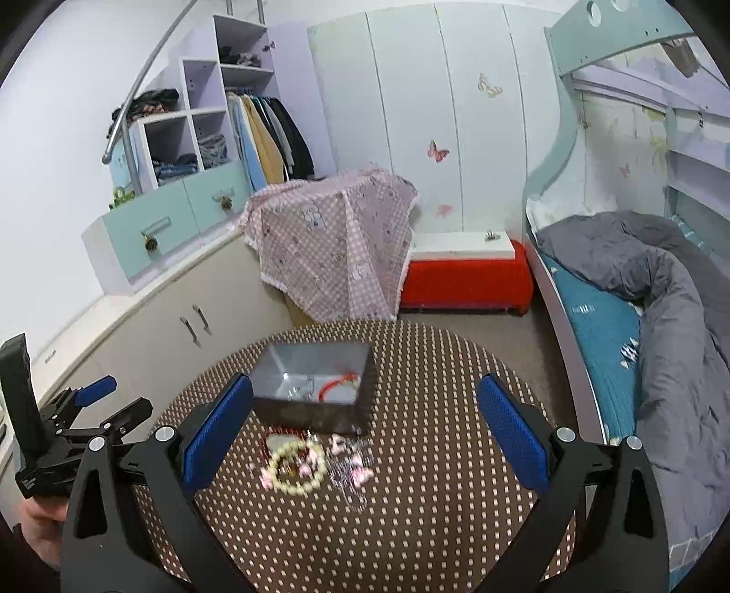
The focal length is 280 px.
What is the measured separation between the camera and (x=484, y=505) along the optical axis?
7.54 inches

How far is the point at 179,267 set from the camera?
815 millimetres

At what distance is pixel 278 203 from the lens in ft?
3.432

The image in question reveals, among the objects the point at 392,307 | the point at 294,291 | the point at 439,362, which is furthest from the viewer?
the point at 392,307

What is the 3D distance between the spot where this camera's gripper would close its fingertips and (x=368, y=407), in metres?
0.196

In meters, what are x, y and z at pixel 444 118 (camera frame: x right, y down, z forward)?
(0.437, -0.965, 1.263)

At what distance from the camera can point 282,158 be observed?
1277mm

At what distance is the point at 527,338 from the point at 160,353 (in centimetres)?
157.0

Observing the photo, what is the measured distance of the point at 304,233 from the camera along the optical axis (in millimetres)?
1071

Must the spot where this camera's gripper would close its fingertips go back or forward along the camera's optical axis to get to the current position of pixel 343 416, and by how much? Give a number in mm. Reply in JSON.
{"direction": "forward", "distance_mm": 141}

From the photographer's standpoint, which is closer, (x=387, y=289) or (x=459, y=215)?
(x=387, y=289)

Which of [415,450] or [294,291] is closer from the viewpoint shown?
[415,450]

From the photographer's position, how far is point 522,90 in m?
1.020

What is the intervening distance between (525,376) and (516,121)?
51.25 inches

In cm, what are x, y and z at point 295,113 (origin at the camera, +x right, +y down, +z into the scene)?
(-40.0, -108.0, 137.0)

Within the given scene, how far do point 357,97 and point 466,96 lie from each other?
606mm

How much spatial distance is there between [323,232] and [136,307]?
71.2 cm

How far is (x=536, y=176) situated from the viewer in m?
1.248

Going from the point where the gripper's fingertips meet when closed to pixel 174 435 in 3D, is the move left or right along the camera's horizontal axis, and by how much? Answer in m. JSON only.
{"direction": "left", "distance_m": 0.057}

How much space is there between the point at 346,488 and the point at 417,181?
5.159 ft

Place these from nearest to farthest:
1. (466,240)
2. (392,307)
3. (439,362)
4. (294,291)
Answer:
(439,362)
(294,291)
(392,307)
(466,240)

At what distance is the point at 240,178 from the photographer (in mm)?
1125

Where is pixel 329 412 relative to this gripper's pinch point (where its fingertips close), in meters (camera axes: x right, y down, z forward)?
(-0.036, 0.082, 0.142)

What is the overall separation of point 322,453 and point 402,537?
0.415 ft

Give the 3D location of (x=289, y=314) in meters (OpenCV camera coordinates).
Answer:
(-0.374, 0.089, 1.386)

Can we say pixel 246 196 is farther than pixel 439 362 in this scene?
Yes

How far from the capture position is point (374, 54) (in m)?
1.137
